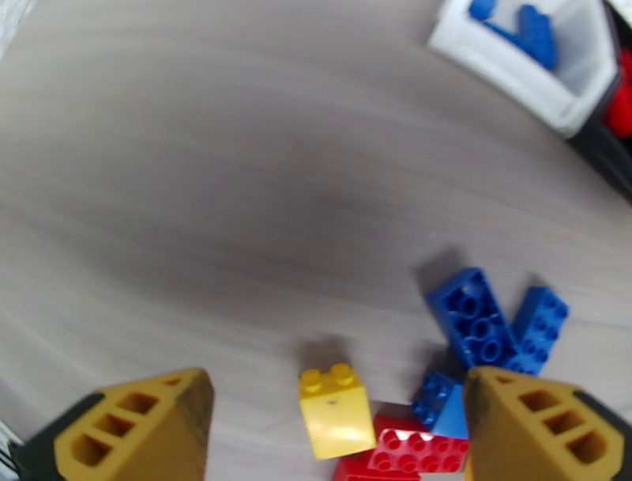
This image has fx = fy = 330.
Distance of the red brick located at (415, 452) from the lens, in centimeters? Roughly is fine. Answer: Roughly 15 centimeters from the viewpoint.
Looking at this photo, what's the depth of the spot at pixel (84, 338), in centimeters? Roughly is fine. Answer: 15 centimeters from the camera.
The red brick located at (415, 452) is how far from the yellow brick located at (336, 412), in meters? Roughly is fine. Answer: ~0.06 meters
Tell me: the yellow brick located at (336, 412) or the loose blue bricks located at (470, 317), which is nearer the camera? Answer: Closer: the yellow brick
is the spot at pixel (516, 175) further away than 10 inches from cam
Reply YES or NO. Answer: NO.
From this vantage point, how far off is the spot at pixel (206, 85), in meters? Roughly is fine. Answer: Maybe 0.18 meters.
